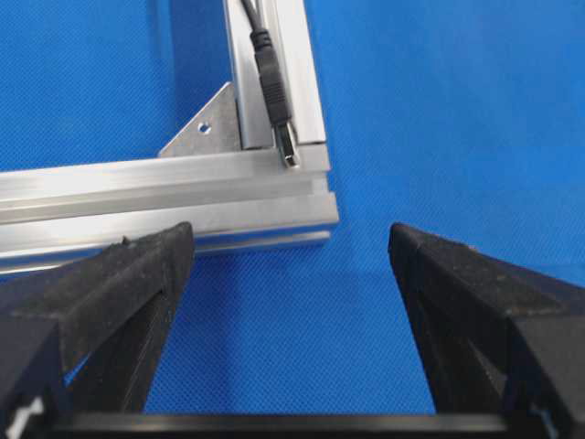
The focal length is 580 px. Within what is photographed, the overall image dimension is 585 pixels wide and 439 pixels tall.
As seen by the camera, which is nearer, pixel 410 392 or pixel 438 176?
pixel 410 392

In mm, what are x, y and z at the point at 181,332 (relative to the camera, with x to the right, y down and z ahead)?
(-36, 42, 210)

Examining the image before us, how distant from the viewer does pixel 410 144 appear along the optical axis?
0.806 ft

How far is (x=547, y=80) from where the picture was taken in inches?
10.36

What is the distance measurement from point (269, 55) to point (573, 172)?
0.142m

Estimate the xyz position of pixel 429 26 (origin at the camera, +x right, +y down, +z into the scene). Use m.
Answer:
(0.067, -0.087, 0.266)

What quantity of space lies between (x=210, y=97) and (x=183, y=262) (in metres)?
0.109

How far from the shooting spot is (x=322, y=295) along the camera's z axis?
220 mm

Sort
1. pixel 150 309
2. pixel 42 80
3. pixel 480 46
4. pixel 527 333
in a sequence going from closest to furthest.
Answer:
1. pixel 527 333
2. pixel 150 309
3. pixel 42 80
4. pixel 480 46

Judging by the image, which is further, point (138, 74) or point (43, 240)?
point (138, 74)

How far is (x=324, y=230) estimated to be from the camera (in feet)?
0.711

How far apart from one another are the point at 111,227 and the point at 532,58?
0.659 ft

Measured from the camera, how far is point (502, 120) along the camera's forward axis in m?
0.254

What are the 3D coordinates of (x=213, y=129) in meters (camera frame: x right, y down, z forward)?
(-0.026, -0.032, 0.216)

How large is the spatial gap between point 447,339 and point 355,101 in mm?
147

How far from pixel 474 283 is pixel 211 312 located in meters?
0.130

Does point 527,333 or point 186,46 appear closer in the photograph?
point 527,333

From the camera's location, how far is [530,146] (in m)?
0.251

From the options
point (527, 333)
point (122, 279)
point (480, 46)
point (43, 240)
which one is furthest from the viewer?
point (480, 46)

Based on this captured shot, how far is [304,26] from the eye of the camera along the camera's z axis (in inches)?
9.05

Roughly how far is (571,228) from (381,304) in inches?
3.52

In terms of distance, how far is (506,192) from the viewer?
24.3 centimetres

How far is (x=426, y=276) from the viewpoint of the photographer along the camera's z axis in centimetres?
12.3
